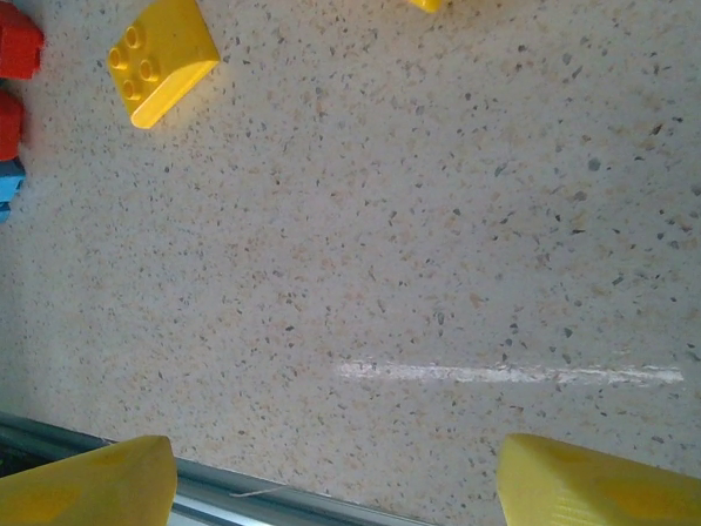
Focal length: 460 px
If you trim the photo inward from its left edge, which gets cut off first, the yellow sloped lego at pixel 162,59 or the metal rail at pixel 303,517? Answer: the yellow sloped lego
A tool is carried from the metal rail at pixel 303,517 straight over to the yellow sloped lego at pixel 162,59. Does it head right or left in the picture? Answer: left
